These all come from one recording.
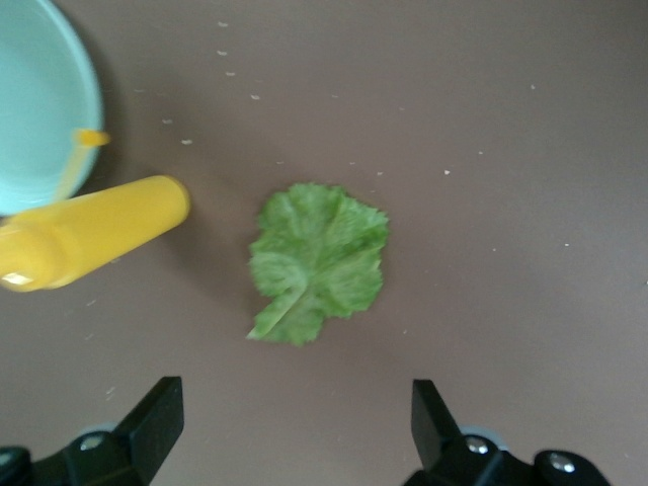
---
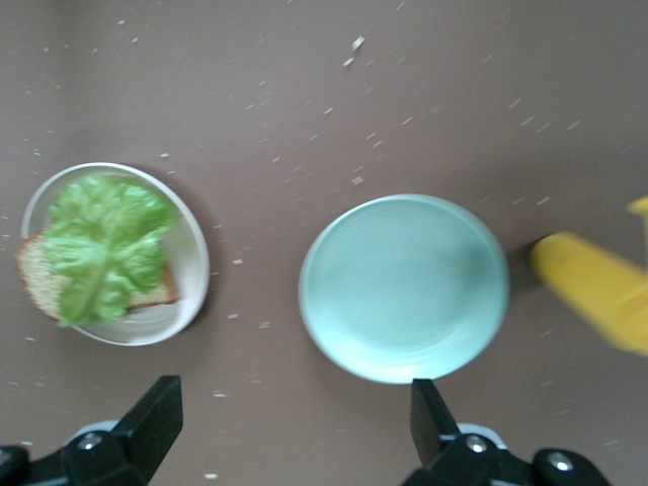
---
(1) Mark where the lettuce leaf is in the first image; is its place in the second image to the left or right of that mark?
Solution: Left
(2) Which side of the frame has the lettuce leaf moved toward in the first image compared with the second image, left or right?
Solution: Right
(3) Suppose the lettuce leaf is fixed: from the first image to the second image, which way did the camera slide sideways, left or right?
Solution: Right
